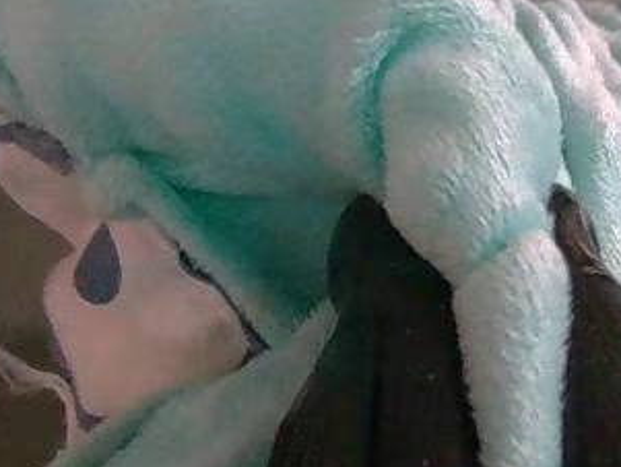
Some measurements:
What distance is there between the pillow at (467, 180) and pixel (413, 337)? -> 1.4 centimeters.
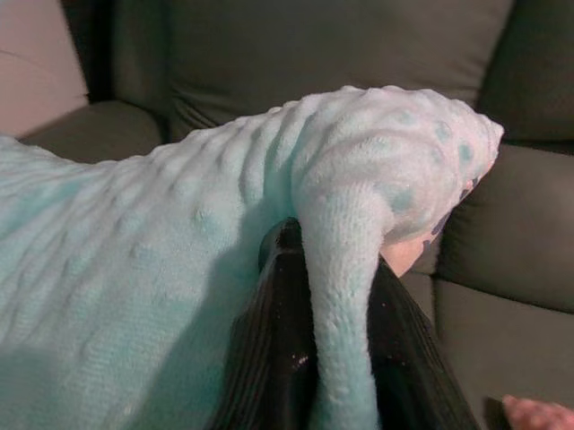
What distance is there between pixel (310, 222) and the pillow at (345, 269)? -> 1.3 centimeters.
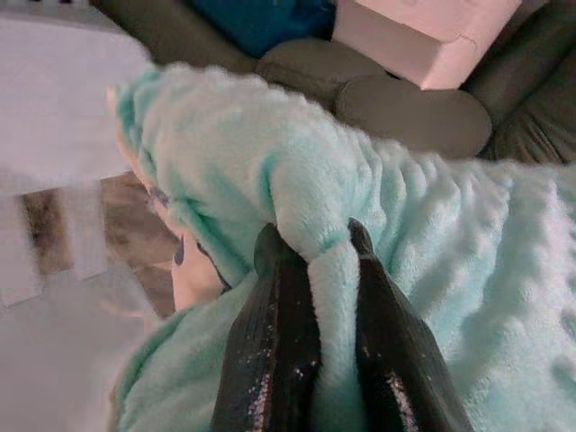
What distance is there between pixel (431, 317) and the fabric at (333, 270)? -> 4.5 centimeters.
